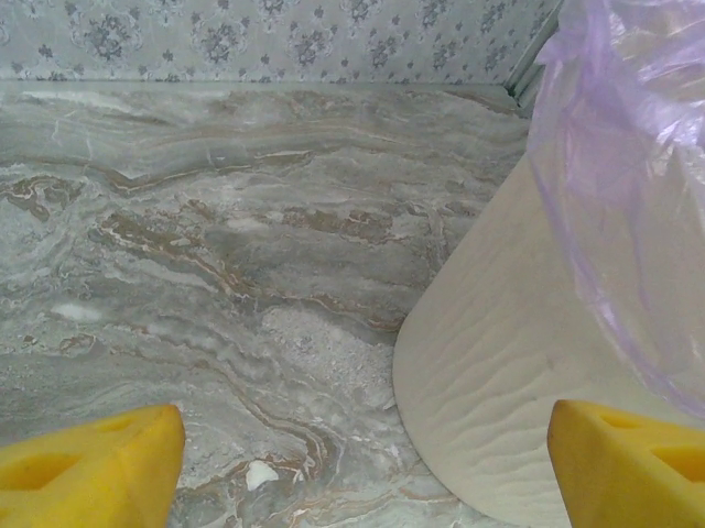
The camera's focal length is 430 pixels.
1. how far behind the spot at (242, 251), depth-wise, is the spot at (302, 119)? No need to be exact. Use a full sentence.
The distance from the camera to the spot at (302, 119) exceeds that to the spot at (242, 251) by 13 cm.
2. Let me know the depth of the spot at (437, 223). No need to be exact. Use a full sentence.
The spot at (437, 223) sits 50 cm from the camera.
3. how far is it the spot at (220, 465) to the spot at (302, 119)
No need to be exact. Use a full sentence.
The spot at (220, 465) and the spot at (302, 119) are 39 cm apart.
